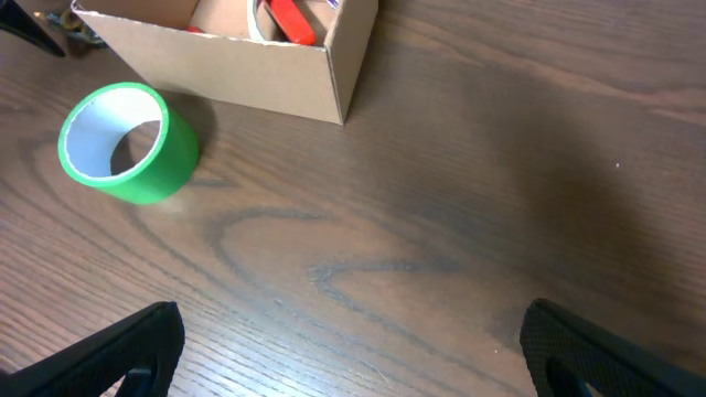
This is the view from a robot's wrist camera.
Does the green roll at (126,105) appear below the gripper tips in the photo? no
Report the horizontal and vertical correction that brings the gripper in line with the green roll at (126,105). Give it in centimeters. 19.2 cm to the left, 1.7 cm up
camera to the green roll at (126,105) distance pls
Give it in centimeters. 30.2 cm
